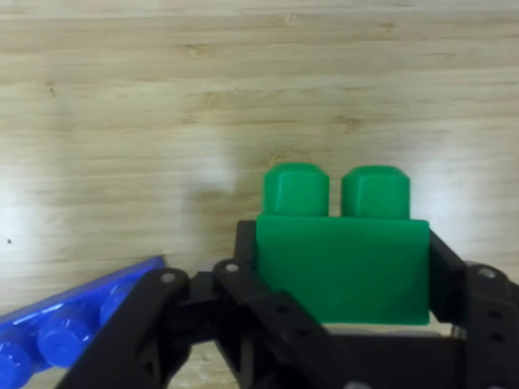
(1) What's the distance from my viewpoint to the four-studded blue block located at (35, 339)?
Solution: Around 7.6in.
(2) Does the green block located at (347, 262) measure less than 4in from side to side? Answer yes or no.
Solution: Yes.
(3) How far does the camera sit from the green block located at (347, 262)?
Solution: Around 5.6in.
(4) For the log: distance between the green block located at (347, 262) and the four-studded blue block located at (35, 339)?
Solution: Around 6.2in.
